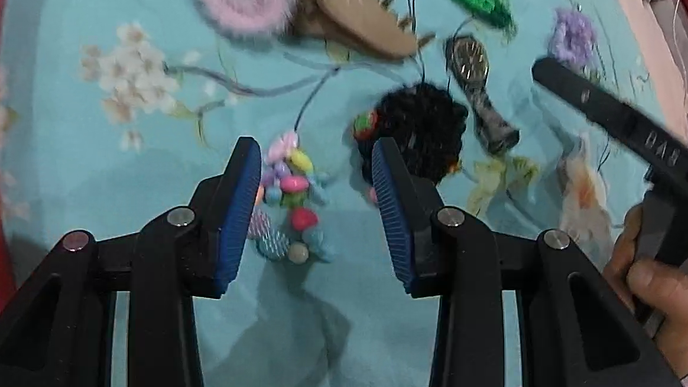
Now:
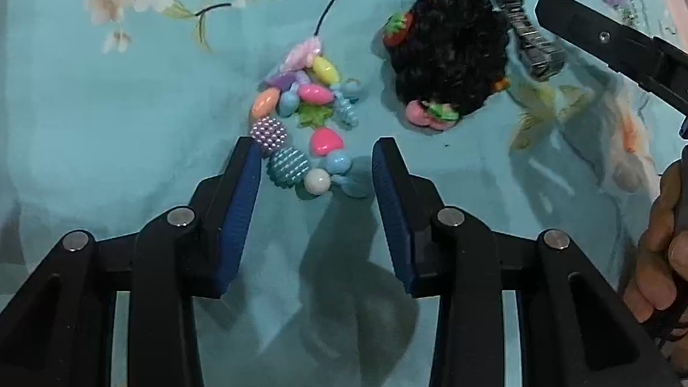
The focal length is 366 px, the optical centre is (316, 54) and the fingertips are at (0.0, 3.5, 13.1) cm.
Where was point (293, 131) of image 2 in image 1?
[275, 216]
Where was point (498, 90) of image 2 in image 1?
[451, 172]
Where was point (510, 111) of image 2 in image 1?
[463, 186]
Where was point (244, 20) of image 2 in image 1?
[236, 117]
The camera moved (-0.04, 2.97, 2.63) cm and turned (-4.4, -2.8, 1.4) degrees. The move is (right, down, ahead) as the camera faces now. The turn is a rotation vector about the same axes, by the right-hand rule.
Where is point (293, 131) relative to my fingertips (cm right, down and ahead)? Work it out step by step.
Match in image 1: (275, 216)
Lens distortion: too large to triangulate
Depth by eye ~ 13.0 cm
Right of the camera = (x - centre x) * depth / focal length = (293 - 316) * 13.0 / 366 = -0.8 cm
Down from the camera = (y - centre y) * depth / focal length = (131 - 54) * 13.0 / 366 = 2.7 cm
Offset = (right, down, depth) - fingertips = (-0.8, 2.7, 13.0) - (0.0, 3.5, 13.1) = (-0.8, -0.8, -0.1) cm
Between the fingers? yes
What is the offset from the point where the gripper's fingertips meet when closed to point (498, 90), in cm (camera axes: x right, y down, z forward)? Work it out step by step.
Match in image 1: (451, 172)
Lens distortion: too large to triangulate
Depth by eye ~ 14.3 cm
Right of the camera ~ 7.8 cm
Down from the camera ~ 1.5 cm
Offset = (right, down, depth) - fingertips = (7.8, 1.5, 14.3) - (0.0, 3.5, 13.1) = (7.8, -2.0, 1.2) cm
Between the fingers? no
